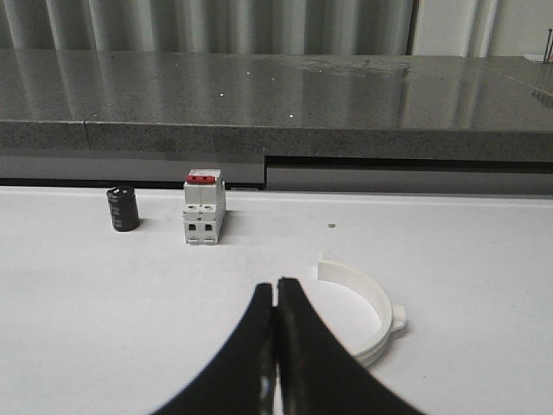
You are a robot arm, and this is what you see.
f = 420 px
the black cylinder length estimate:
5.2 cm
sensor-to-breaker distance:
45.1 cm
